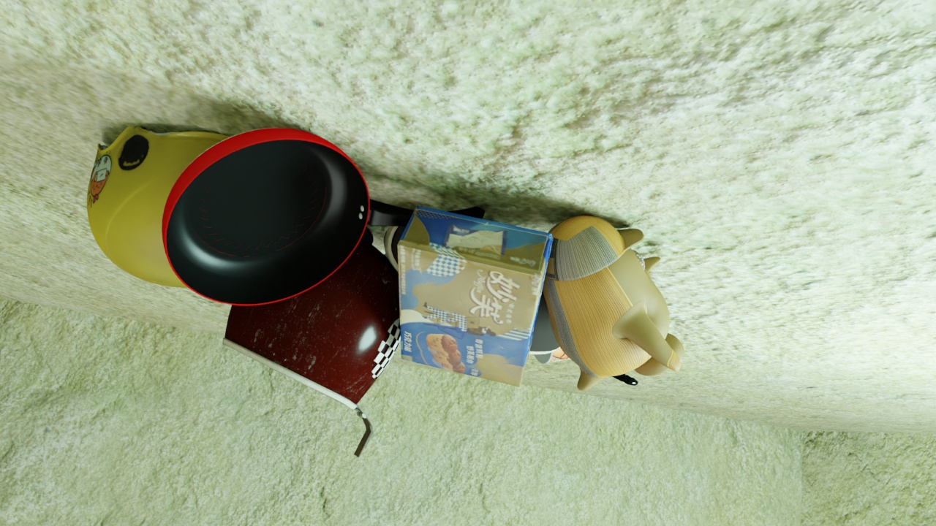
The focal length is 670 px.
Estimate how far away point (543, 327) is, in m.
0.861
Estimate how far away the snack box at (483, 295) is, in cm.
77.3
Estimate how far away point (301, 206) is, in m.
0.697
